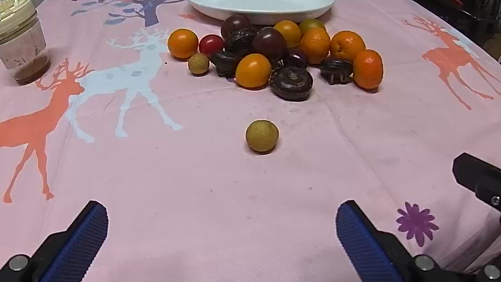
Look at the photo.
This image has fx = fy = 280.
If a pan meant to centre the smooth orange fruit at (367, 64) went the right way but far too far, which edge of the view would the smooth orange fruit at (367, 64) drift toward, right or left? Left
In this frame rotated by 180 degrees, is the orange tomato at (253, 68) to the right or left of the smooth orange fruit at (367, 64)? Right
